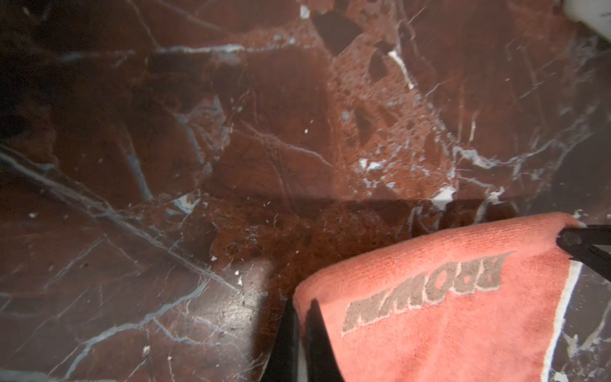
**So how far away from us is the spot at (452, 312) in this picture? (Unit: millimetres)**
163mm.

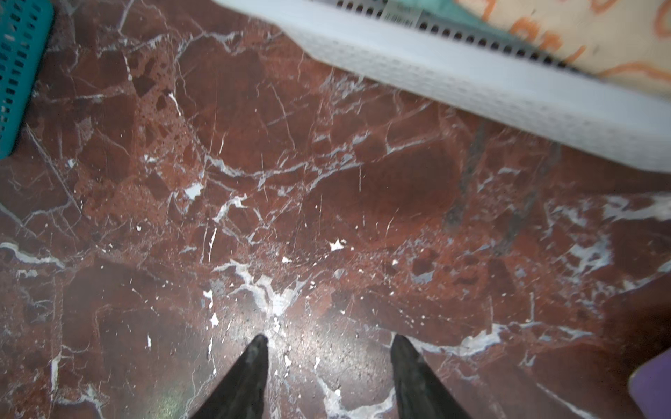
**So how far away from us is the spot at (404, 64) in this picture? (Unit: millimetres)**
103mm.

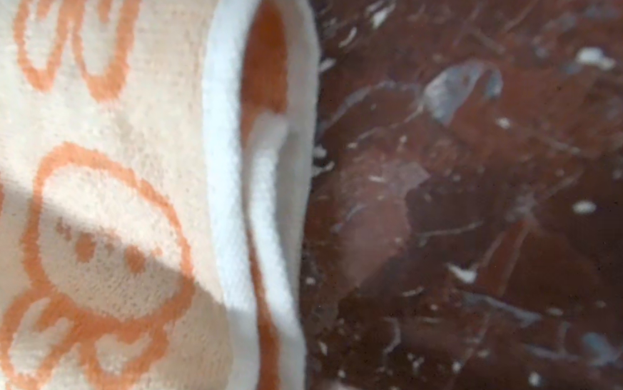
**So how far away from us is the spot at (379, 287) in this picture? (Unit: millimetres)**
108mm.

